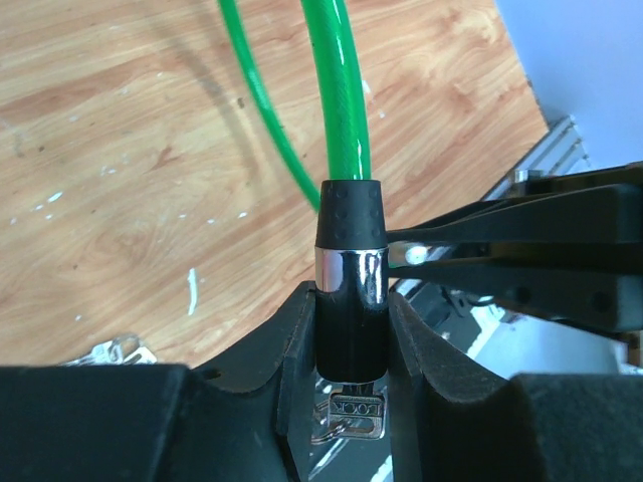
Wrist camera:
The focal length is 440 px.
How do the surface at column 207, row 117 and the surface at column 573, row 265 compare, which is closer to the camera?
(a) the surface at column 207, row 117
(b) the surface at column 573, row 265
Answer:
b
Which has more distance from the camera: the surface at column 7, row 251 or the surface at column 216, row 177?
(a) the surface at column 216, row 177
(b) the surface at column 7, row 251
Answer:
a
Of the surface at column 416, row 139 and the surface at column 351, row 180, which has the smaller depth?
(a) the surface at column 351, row 180
(b) the surface at column 416, row 139
Answer:
a
Report the depth value at the surface at column 176, row 71.
(a) 13.3 inches
(b) 3.0 inches
(c) 4.9 inches
(d) 8.1 inches
Answer:
a
